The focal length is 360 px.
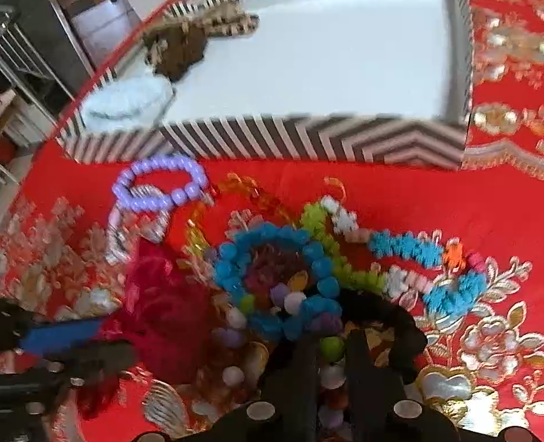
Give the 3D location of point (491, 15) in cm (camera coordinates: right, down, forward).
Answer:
(18.4, -19.0, 23.5)

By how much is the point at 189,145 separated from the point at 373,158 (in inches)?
4.59

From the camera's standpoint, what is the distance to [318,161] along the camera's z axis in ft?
0.665

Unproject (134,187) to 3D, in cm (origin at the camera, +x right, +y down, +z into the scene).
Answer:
(-10.1, -2.6, 24.8)

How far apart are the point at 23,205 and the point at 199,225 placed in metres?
0.269

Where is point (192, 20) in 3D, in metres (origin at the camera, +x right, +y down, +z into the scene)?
(-0.089, -0.209, 0.325)

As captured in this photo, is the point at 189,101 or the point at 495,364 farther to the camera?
the point at 189,101

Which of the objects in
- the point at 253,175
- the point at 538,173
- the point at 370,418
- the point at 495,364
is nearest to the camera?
the point at 370,418

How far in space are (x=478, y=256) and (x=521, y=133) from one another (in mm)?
93

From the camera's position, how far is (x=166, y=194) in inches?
8.84

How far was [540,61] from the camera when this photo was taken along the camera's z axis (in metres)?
0.191

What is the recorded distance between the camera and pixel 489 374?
0.379 ft

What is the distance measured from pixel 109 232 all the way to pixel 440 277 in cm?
21.1

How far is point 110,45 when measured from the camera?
36.01 inches

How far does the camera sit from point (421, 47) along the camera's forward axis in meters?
0.228

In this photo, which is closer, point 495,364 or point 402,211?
point 495,364

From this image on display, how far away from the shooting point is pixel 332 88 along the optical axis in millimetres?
231

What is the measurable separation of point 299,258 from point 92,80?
0.438 meters

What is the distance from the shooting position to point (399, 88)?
21.1 centimetres

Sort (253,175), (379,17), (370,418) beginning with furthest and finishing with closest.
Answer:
(379,17), (253,175), (370,418)

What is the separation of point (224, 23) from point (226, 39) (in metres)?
0.017

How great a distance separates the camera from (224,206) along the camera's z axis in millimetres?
210

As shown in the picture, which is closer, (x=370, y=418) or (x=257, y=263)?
(x=370, y=418)
